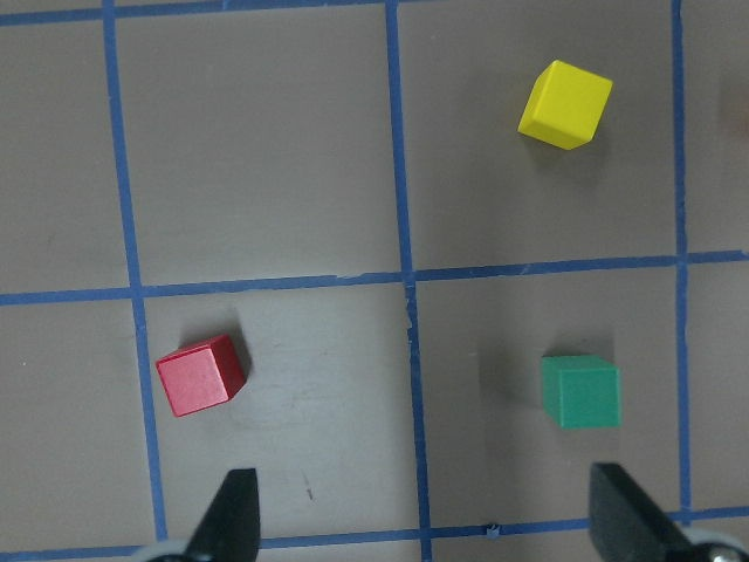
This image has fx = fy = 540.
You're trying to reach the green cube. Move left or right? Right
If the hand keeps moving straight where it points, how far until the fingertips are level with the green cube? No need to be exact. 27 cm
